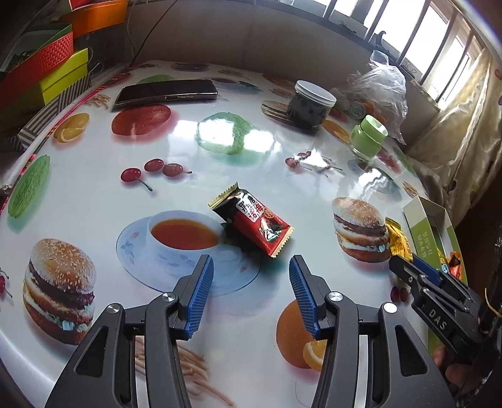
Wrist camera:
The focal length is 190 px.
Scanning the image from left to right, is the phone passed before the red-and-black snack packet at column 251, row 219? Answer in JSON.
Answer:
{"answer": "yes"}
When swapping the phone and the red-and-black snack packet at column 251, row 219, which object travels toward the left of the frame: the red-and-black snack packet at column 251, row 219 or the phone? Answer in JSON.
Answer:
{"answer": "the red-and-black snack packet"}
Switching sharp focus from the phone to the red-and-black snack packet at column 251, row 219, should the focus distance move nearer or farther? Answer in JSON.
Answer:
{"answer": "nearer"}
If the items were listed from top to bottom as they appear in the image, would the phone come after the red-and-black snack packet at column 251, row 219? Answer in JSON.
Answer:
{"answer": "no"}
